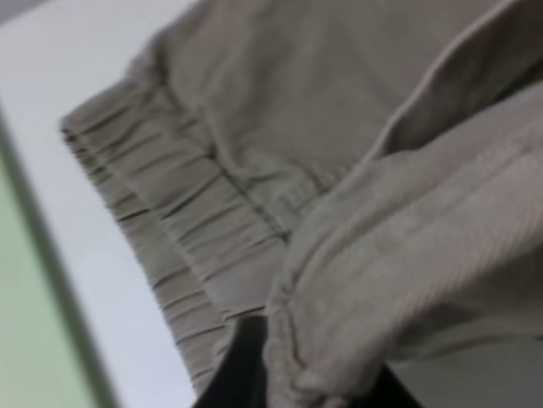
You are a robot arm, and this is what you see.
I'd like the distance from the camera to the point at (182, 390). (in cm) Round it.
Around 27 centimeters.
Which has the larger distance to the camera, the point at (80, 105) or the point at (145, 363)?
The point at (80, 105) is deeper.
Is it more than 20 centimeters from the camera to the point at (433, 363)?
Yep.
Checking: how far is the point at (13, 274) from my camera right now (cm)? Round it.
Depth: 30 centimeters.
